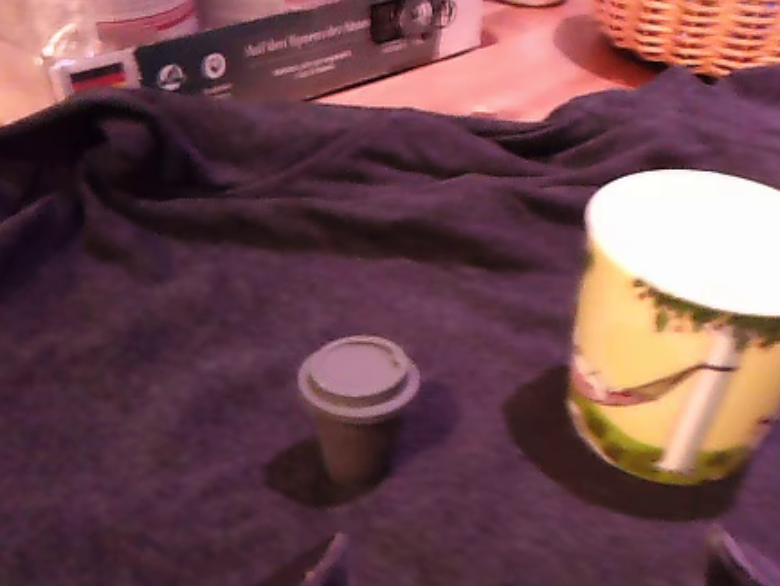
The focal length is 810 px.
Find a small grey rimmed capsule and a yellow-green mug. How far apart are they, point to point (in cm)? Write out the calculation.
Small grey rimmed capsule: pixel (361, 379), depth: about 24.3 cm
Yellow-green mug: pixel (716, 283), depth: about 23.4 cm
Difference in the image plane: about 10.7 cm
Depth difference = 24.3 - 23.4 = 0.9 cm
Straight-line distance = sqrt(difference in the image plane^2 + depth difference^2) = sqrt(10.7^2 + 0.9^2) = 10.7 cm
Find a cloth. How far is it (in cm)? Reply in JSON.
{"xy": [136, 260], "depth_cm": 34.3}
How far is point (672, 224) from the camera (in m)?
0.261
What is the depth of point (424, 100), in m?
0.516
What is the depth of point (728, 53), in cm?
54.9
